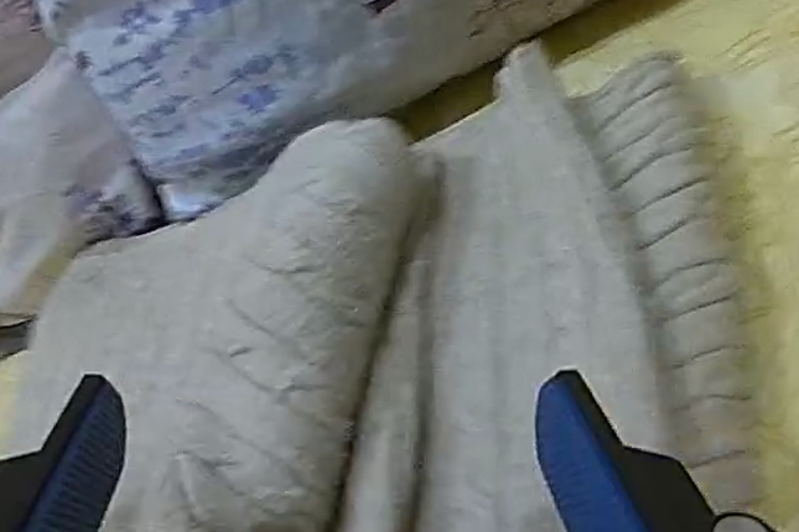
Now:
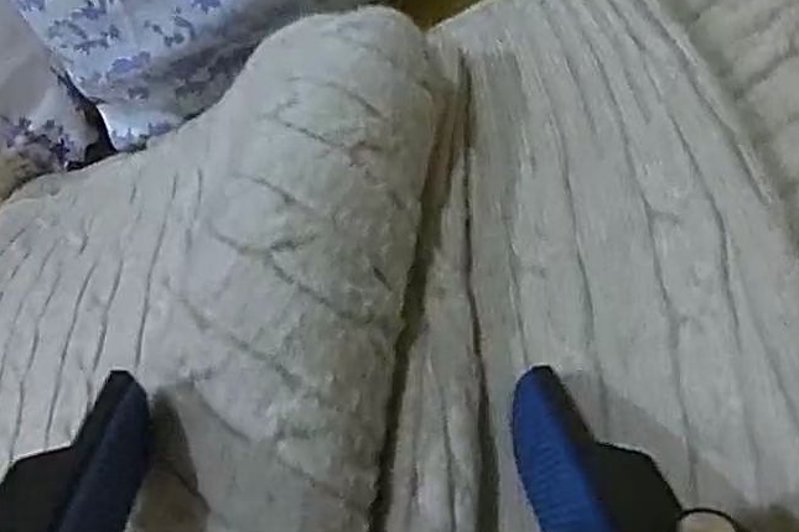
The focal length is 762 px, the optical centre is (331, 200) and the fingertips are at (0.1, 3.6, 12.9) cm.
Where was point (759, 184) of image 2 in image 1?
[618, 243]
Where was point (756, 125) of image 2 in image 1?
[625, 205]
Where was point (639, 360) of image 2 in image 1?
[525, 359]
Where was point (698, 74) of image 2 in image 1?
[588, 171]
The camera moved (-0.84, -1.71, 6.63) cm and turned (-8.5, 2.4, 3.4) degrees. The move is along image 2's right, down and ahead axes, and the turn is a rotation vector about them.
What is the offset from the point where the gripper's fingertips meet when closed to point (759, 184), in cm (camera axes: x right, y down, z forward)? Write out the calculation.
Match in image 1: (618, 243)
Lens distortion: too large to triangulate
Estimated depth ≈ 11.1 cm
Right of the camera ≈ 7.0 cm
Down from the camera ≈ -0.3 cm
From the fingertips = (right, down, depth) - fingertips = (7.0, -0.3, 11.1) - (0.1, 3.6, 12.9) = (6.9, -3.9, -1.8) cm
Would closing now pinch that exact spot? no
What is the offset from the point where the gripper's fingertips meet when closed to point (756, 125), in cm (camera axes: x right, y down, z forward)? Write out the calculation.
Match in image 1: (625, 205)
Lens distortion: too large to triangulate
Estimated depth ≈ 12.1 cm
Right of the camera ≈ 7.6 cm
Down from the camera ≈ -1.3 cm
From the fingertips = (right, down, depth) - fingertips = (7.6, -1.3, 12.1) - (0.1, 3.6, 12.9) = (7.5, -4.9, -0.8) cm
Would closing now pinch that exact spot? no
